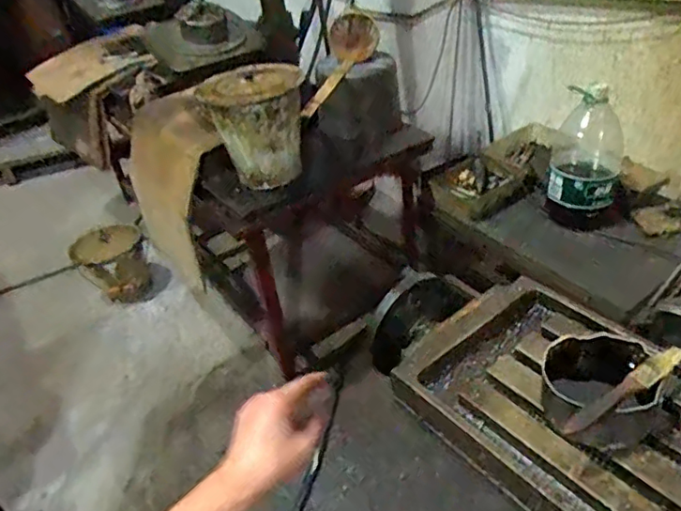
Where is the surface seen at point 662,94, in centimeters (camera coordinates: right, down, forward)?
(93.8, -46.8, 163.5)

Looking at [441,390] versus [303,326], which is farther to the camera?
[303,326]

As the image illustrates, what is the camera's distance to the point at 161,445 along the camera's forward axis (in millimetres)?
1808

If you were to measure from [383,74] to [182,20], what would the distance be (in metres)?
0.548

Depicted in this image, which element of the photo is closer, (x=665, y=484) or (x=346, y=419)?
(x=665, y=484)

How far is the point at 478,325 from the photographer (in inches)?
27.83

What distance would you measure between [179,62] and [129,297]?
1080 millimetres

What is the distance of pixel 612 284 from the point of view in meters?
1.513

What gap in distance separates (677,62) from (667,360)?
1.351 meters

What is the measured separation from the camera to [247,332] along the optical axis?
6.660ft

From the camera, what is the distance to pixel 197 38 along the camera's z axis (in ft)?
4.704

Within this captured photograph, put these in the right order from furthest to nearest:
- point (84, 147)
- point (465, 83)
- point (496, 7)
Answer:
point (84, 147), point (465, 83), point (496, 7)

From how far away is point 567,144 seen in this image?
1.504m

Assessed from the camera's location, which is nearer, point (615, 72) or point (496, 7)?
point (615, 72)

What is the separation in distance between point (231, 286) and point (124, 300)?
44.5 cm

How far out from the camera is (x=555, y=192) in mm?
1518

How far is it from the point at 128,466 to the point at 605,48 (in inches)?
73.91

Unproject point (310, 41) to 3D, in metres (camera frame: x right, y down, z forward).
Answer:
(-0.119, -0.869, 2.343)

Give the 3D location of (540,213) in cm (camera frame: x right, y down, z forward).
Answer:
(55.0, -11.5, 155.8)

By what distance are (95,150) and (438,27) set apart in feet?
5.008

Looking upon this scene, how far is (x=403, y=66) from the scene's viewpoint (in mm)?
2108

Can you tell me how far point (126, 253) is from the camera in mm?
2201

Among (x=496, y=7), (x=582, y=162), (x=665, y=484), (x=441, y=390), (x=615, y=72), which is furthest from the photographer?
(x=496, y=7)
